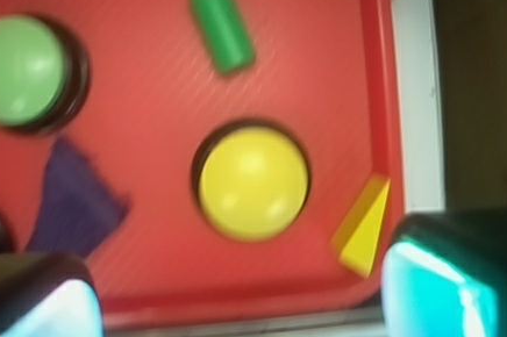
Prompt: To put the green cylinder near <221, 24> on the opposite side of the yellow wedge block near <365, 226> in the camera's view, should it be moved right or left?
Response: Right

Prompt: Pulling the dark blue cloth near <75, 202> toward the side edge of the photo it's closest to: left or right?
Response: Left

Prompt: Does nudging the yellow button near <251, 180> on its right side, as the camera sees it, move it farther or closer, relative to the green button near <13, 70>?
Response: Closer

Prompt: Cropping away the lower part of the picture bit by bit, which of the yellow button near <251, 180> or the green cylinder near <221, 24> is the last to remain?
Response: The green cylinder

Prompt: If the picture were rotated 270 degrees clockwise, would the yellow button near <251, 180> appear below or above the yellow wedge block near <365, 226>?
Response: Below

